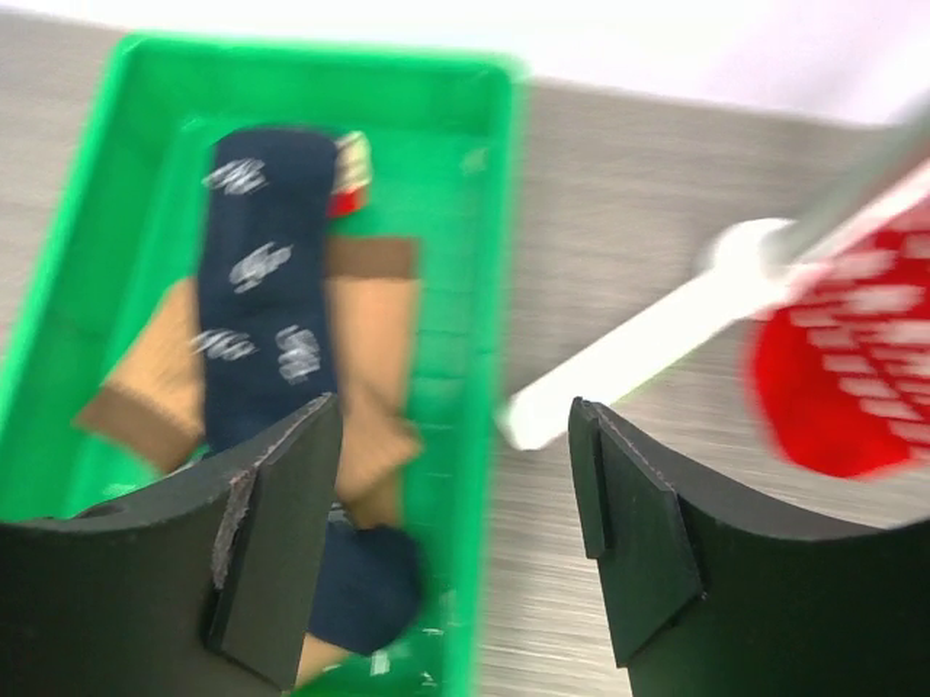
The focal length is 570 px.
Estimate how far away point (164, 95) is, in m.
0.367
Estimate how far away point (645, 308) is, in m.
0.355
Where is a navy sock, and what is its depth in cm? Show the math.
Pixel: (263, 341)
Edges: (198, 291), (323, 292)
Apparent size = sqrt((323 - 198)**2 + (292 - 291)**2) = 125 px
Actual size ~ 6.6 cm
Distance from the camera = focal length * actual size / apparent size = 570 * 6.6 / 125 = 30.1 cm
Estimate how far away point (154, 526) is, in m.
0.064
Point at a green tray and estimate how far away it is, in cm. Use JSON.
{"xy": [438, 112], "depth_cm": 36.9}
